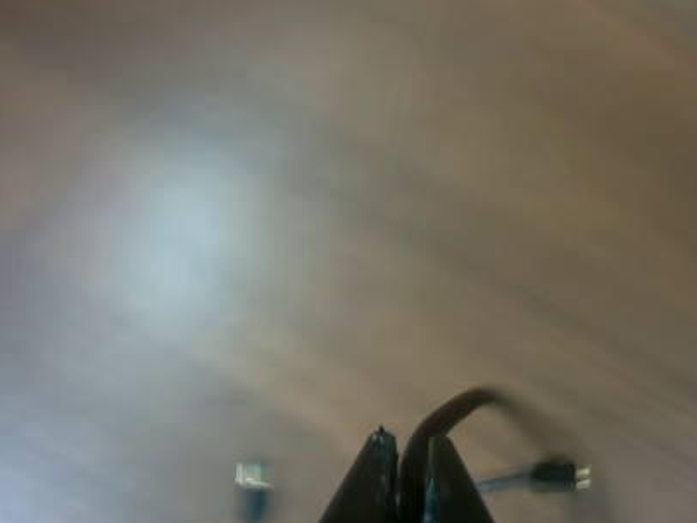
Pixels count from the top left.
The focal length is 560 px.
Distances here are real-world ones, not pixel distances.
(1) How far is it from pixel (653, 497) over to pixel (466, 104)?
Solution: 11.8 inches
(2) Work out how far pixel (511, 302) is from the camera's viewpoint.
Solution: 14.6 inches
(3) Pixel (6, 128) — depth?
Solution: 15.4 inches
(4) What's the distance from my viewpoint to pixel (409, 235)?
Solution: 14.9 inches
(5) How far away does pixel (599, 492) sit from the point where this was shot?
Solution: 13.7 inches
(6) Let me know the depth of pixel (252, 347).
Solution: 14.3 inches
